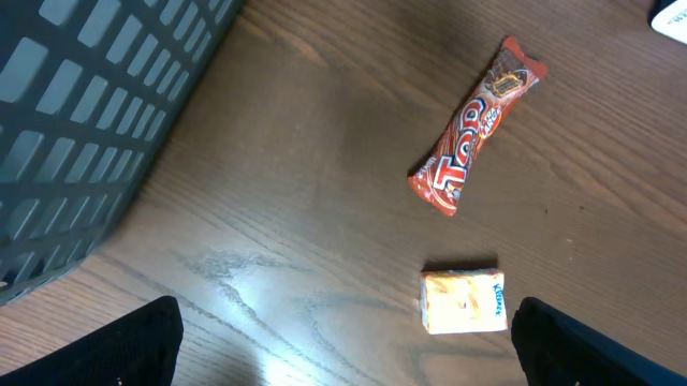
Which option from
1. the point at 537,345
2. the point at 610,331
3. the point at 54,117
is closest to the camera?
the point at 537,345

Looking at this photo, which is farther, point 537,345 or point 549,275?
point 549,275

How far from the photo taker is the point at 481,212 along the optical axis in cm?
34.0

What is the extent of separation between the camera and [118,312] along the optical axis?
0.32m

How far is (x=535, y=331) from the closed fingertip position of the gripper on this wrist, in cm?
4.8

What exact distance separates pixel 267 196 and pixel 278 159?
0.120 ft

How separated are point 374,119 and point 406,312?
0.19 m

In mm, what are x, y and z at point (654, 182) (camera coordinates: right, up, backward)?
(315, 12, -353)

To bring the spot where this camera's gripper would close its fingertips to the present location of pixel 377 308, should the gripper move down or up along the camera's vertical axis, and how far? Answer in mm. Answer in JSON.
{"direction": "down", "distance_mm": 75}

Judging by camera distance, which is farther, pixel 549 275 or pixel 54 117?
pixel 549 275

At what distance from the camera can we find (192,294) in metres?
0.32

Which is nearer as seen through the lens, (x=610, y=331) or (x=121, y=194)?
(x=121, y=194)

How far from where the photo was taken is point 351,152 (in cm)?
33.2

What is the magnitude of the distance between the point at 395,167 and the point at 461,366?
203 mm

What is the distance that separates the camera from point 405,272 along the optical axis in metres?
0.34

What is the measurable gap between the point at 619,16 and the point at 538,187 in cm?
19.6

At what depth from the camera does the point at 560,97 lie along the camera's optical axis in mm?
347

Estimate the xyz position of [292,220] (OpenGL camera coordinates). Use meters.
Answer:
(-0.051, -0.025, -0.328)

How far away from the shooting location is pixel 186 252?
0.32m

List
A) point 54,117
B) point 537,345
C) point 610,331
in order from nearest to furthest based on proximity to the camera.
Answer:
point 537,345 < point 54,117 < point 610,331

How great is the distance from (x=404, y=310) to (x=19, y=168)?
0.975 ft

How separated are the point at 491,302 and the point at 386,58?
0.25m

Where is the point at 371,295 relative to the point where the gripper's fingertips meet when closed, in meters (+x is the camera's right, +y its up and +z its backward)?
(0.025, -0.063, -0.237)

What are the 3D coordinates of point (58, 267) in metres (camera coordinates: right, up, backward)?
(-0.203, -0.052, -0.243)

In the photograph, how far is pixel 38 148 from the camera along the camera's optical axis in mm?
164

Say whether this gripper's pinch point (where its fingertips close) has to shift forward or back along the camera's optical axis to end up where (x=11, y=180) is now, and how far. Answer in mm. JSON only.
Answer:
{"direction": "forward", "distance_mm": 63}

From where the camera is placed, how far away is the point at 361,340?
33.1cm
